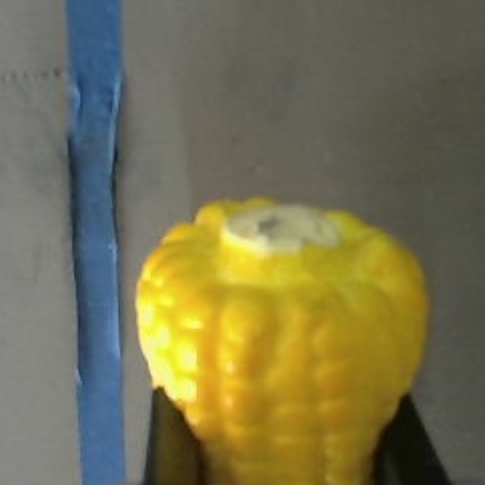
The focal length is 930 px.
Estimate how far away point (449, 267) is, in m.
0.192
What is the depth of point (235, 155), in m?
0.181
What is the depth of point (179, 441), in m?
0.137
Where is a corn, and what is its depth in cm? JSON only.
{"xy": [283, 313], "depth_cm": 13.5}
